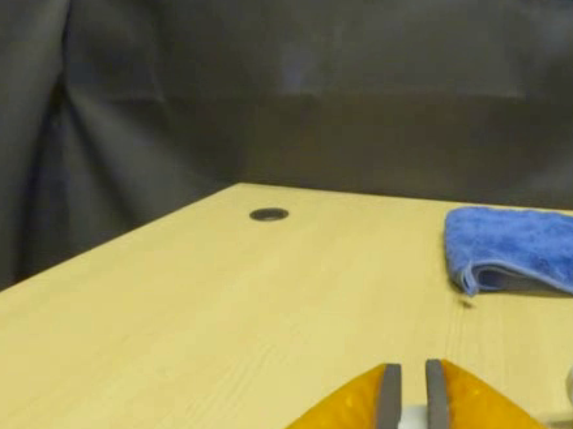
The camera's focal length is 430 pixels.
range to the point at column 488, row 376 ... 0.218 m
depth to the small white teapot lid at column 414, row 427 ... 0.095 m
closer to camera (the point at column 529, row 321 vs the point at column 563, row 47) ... the point at column 529, row 321
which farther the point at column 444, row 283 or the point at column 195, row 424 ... the point at column 444, row 283
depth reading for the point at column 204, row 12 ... 0.638 m
